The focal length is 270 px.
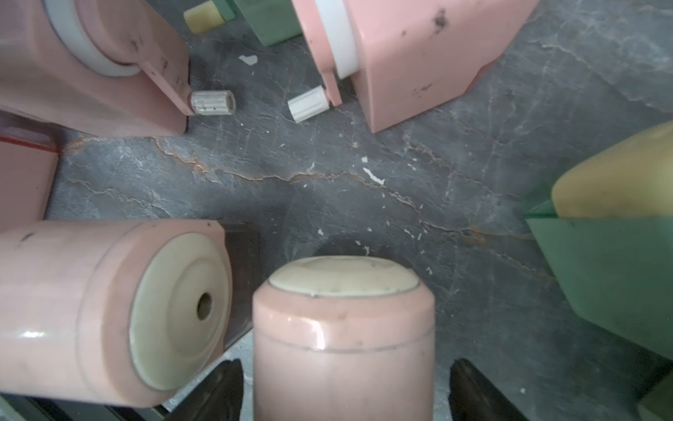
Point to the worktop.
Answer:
(343, 177)

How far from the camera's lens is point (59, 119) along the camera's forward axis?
0.453ft

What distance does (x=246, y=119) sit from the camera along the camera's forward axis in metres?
0.164

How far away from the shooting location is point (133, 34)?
0.114 metres

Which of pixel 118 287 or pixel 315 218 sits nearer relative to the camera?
pixel 118 287

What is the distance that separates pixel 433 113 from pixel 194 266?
5.23 inches

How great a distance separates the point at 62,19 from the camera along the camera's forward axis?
97 mm

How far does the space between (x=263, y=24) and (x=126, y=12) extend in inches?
2.23

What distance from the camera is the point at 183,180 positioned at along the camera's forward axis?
16.8 centimetres

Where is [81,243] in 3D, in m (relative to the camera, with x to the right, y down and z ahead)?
(-0.075, 0.009, 0.082)

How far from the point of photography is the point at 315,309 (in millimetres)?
64

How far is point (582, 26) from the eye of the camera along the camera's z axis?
0.140 m

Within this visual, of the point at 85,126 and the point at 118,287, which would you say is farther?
the point at 85,126

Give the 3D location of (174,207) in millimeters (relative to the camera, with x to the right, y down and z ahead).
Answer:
(-98, -1, 168)

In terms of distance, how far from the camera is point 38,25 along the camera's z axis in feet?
0.309

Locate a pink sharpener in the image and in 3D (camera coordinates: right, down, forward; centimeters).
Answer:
[343,325], at (0.2, 2.4, 6.1)

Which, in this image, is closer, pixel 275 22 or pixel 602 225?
pixel 602 225

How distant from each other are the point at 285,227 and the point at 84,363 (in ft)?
0.319

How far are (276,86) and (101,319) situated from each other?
133 mm
